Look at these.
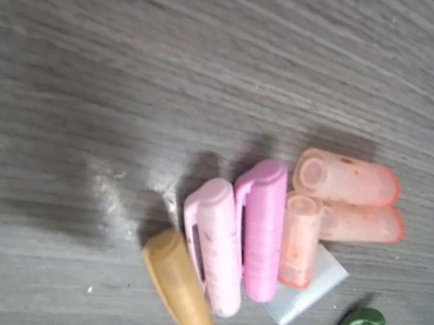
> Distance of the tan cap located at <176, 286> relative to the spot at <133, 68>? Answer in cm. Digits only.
7
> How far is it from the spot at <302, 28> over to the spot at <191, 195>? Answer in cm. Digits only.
6
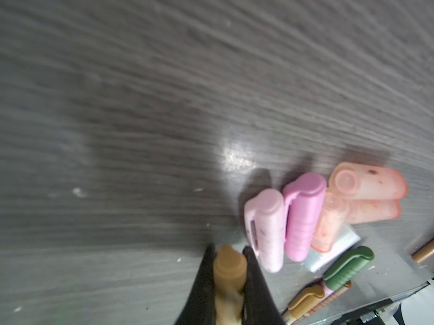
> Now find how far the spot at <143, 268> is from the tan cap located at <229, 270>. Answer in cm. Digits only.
5
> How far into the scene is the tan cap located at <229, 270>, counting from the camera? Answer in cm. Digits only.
7
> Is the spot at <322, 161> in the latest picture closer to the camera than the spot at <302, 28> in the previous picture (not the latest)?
Yes.
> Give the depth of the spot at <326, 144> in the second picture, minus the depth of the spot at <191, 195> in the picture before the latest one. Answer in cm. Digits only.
-3
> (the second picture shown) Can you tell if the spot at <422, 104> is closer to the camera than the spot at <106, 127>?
No.
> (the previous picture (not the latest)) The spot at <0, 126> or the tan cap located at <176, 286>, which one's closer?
spot at <0, 126>
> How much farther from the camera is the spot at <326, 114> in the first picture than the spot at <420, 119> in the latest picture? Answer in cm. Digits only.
4
